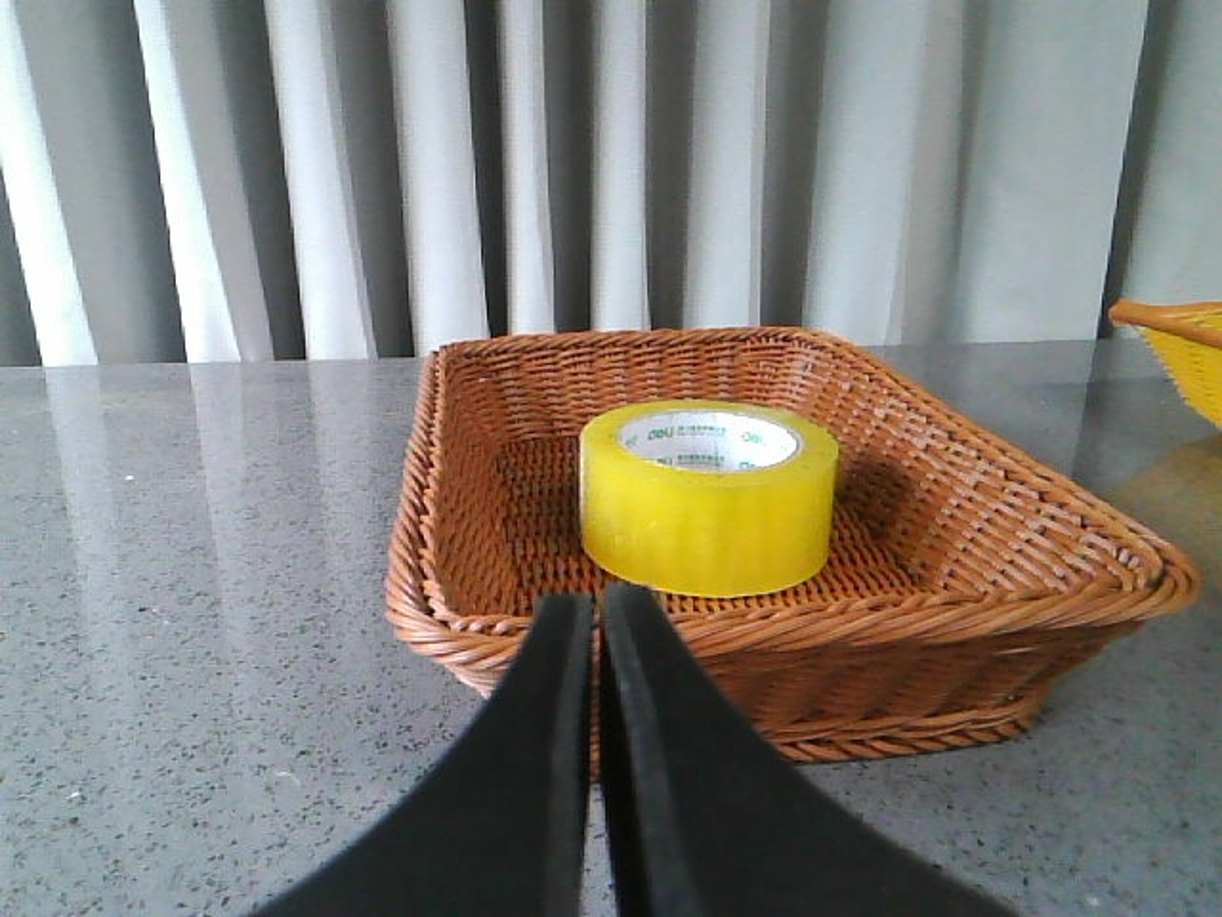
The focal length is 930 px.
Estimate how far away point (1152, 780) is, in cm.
29.2
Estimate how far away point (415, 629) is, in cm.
24.6
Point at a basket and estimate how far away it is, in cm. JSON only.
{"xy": [978, 574], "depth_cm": 36.3}
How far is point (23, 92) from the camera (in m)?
0.67
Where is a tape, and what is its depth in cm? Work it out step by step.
Location: (707, 495)
Endpoints: (581, 498), (831, 498)
Apparent span = 831 - 581 = 250 px
Actual span ~ 10.4 cm
Distance from the camera = focal length * actual span / apparent span = 930 * 10.4 / 250 = 38.7 cm
